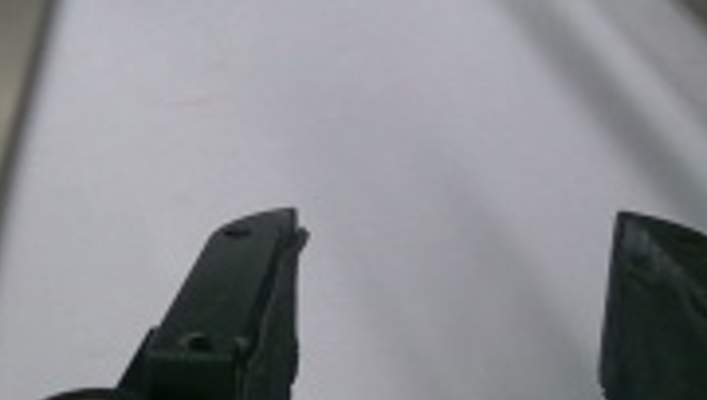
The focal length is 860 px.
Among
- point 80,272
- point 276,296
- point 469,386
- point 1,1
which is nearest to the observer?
point 276,296

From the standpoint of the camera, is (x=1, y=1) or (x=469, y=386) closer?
(x=469, y=386)

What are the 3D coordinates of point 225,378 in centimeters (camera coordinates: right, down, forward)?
(-1.0, 1.5, 7.0)

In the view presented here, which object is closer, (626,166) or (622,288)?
(622,288)

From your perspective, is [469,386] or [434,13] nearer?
[469,386]

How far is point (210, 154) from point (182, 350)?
0.12m

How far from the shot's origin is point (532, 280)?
0.17 m

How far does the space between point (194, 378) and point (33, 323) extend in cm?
12.6

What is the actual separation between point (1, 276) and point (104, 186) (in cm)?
2.9

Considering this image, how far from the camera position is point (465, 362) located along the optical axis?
166 millimetres

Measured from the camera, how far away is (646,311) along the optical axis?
0.295ft

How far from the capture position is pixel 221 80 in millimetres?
195

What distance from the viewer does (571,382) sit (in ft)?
0.53

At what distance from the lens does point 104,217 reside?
188mm

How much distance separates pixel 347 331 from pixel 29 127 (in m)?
0.09

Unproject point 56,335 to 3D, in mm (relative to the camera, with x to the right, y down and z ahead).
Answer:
(-63, 29, 181)

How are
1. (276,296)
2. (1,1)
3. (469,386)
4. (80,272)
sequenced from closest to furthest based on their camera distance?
1. (276,296)
2. (469,386)
3. (80,272)
4. (1,1)

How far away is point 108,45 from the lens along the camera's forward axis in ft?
0.67

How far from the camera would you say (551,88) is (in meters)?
0.18

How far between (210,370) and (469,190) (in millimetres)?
114

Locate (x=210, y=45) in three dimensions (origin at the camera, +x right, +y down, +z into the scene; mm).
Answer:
(-33, -36, 198)

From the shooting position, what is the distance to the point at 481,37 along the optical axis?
18.9 cm

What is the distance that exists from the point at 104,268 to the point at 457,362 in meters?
0.08
